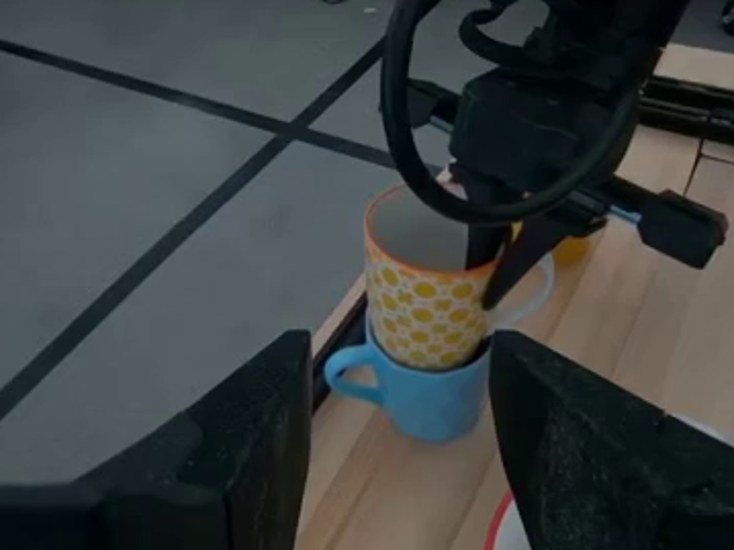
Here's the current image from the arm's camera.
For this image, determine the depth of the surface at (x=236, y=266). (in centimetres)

approx. 186.4 centimetres

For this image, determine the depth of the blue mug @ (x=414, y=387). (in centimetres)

approx. 41.9 centimetres

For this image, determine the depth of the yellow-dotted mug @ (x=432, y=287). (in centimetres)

approx. 35.3 centimetres

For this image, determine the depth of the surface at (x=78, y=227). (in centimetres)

approx. 204.9 centimetres

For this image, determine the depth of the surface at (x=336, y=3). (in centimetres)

approx. 295.9 centimetres

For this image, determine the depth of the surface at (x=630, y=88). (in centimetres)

approx. 28.8 centimetres

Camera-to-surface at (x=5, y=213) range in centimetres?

approx. 213.2 centimetres

